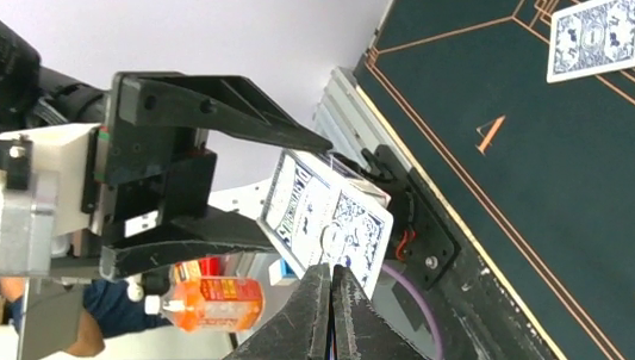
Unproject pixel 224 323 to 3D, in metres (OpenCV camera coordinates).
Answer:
(-0.166, 0.257, 0.919)

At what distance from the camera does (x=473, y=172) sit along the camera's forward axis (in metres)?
0.535

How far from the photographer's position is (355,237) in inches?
9.71

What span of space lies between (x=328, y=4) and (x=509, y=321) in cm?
49.8

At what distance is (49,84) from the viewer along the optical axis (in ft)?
1.067

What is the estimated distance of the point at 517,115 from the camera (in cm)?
49.3

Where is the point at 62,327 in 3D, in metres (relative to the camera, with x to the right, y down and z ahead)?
(-0.631, 0.365, 1.278)

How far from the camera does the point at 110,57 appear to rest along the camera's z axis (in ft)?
2.312

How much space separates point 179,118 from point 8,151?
81 mm

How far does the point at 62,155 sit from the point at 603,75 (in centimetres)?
40.0

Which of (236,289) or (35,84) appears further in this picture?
(236,289)

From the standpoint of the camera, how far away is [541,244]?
45.1cm

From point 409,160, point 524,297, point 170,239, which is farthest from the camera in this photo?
point 409,160

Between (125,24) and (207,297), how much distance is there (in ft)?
1.498

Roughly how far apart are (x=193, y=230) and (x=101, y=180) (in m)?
0.069

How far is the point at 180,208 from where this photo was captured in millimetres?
339

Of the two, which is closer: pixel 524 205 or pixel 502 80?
pixel 524 205

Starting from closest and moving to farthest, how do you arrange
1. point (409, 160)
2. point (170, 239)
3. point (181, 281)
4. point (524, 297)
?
point (170, 239) → point (524, 297) → point (409, 160) → point (181, 281)

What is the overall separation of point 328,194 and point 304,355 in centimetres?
19.5

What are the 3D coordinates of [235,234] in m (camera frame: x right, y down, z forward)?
(-0.052, 0.035, 0.332)

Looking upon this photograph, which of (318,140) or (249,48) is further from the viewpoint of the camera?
(249,48)

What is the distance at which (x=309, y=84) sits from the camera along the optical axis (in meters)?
0.821

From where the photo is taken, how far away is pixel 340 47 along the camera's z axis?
796 mm
